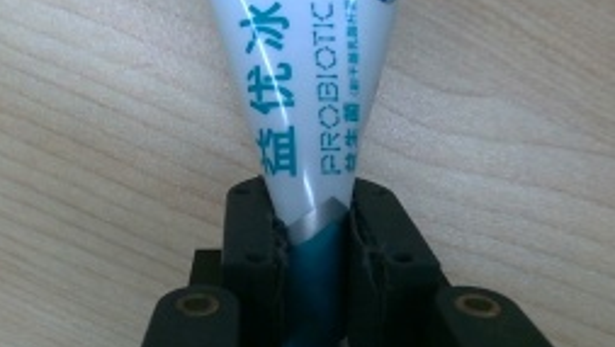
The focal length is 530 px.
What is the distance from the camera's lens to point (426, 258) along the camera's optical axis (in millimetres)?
77

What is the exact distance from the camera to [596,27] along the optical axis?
0.137m

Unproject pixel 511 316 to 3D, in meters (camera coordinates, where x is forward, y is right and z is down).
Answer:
(0.071, 0.026, 0.019)

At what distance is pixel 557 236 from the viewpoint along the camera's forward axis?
0.453 feet

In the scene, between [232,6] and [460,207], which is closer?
[232,6]

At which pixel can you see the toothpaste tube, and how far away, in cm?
(305,42), 8.0 cm

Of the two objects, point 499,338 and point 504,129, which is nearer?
point 499,338

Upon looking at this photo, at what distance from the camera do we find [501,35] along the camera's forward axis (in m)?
0.136

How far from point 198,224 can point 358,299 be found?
6.1 cm

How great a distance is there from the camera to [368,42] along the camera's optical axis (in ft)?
0.270

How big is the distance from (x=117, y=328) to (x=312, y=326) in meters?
0.067

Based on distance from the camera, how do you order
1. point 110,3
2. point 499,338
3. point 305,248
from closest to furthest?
point 499,338 → point 305,248 → point 110,3

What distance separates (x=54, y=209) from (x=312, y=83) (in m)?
0.086

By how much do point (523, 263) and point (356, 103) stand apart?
0.258 ft

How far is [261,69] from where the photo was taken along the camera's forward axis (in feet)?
0.265

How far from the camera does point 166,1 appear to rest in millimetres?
132

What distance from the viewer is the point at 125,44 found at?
0.132 metres

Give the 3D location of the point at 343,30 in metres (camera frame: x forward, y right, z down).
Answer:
(0.081, 0.005, -0.022)
